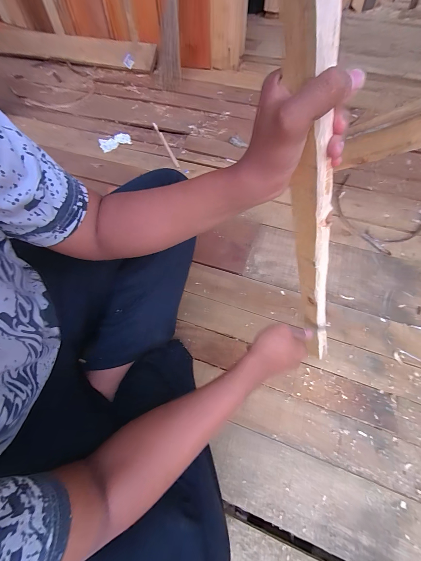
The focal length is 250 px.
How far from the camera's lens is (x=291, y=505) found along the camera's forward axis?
41.6cm

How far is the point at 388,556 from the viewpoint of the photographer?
383 mm

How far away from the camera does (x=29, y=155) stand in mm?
262

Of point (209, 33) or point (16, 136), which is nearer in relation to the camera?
point (16, 136)

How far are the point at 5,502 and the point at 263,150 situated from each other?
1.133 feet

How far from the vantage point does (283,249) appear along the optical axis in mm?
697

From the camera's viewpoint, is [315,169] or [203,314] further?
[203,314]

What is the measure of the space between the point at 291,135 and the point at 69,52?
1.817 meters

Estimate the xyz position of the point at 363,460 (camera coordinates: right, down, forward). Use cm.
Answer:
(27.3, 32.2, 43.9)

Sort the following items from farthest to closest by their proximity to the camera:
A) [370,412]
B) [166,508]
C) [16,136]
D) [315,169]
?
[370,412] > [166,508] > [16,136] > [315,169]

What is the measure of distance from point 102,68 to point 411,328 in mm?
1777

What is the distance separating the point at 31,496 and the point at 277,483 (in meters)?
0.394

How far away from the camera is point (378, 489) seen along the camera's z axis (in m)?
0.412

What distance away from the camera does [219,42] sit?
4.139 ft

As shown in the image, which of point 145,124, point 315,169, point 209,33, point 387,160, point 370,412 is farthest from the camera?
point 209,33

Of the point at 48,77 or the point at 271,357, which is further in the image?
the point at 48,77

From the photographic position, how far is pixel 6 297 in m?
0.253

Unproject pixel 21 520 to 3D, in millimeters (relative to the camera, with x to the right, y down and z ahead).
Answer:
(-140, 178, 182)

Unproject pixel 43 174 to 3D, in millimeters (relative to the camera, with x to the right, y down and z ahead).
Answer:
(-188, -120, 276)

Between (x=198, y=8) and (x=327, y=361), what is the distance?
1.619 metres

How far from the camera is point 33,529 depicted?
186 mm

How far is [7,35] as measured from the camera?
1370mm

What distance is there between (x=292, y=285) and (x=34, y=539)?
59.3cm
